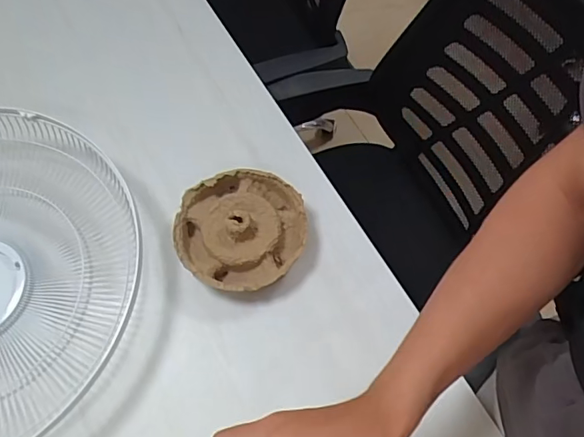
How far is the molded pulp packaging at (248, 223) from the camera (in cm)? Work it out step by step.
Opposite edges: (172, 230), (307, 230)
Physical size ≈ 16.9 cm
Size in the image = 307 - 172 = 135 px
Focal length ≈ 490 px
Distance = focal length · physical size / size in the image = 490 · 16.9 / 135 = 61.3 cm
